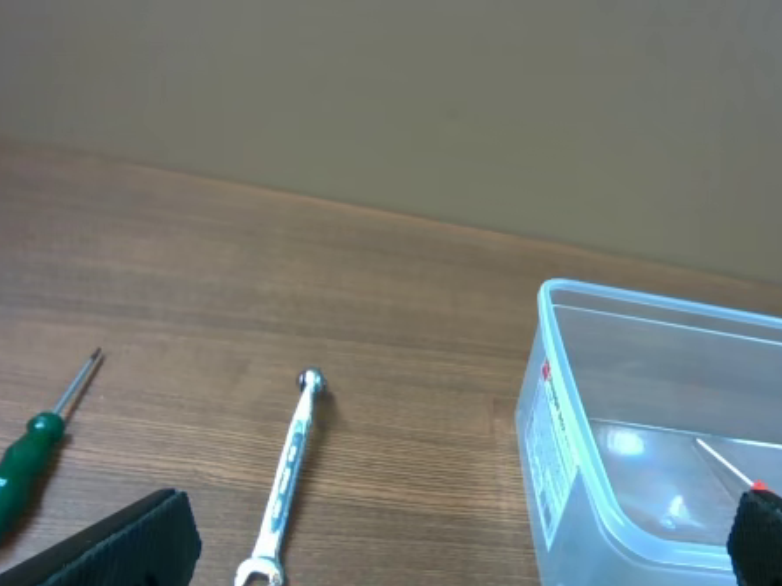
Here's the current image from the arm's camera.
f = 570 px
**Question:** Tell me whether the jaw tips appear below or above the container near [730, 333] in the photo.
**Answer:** Below

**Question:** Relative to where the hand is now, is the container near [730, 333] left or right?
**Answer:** Right

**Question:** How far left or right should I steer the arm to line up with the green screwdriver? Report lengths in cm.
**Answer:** Left 20.0 centimetres

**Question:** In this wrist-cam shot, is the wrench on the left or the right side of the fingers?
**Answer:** Left

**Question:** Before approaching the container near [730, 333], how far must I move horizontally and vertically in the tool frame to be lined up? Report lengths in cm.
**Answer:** Right 16.4 centimetres and down 9.4 centimetres

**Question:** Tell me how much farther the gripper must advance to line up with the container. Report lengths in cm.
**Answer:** 24.5 centimetres

